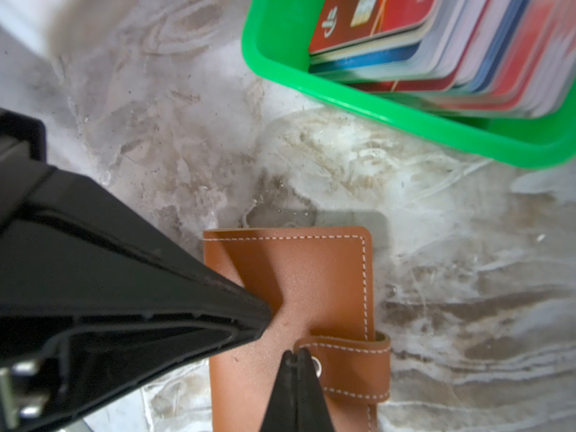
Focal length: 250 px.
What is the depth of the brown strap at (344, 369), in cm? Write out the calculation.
True span ≈ 2.2 cm
Edges: (342, 339), (346, 399)
Apparent span = √((346 − 342)² + (399 − 339)²) = 60 px
Depth = focal length × true span ÷ apparent span = 250 × 2.2 ÷ 60 = 9.2 cm
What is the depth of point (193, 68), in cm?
12.9
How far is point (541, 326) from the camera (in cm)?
9.5
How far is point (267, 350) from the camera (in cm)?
10.8
